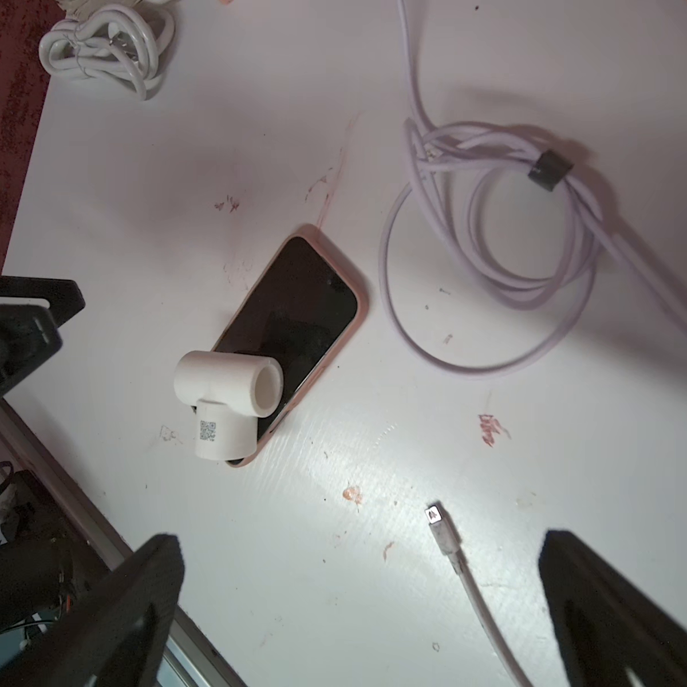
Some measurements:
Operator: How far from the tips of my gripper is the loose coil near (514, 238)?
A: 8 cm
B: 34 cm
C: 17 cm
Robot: C
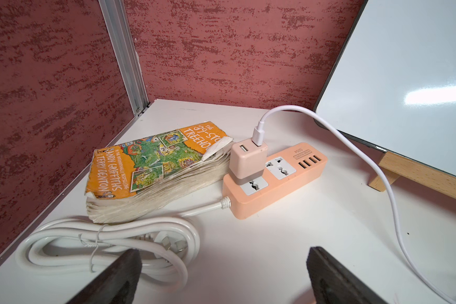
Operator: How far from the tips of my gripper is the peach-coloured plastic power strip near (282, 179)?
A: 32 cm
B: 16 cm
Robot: B
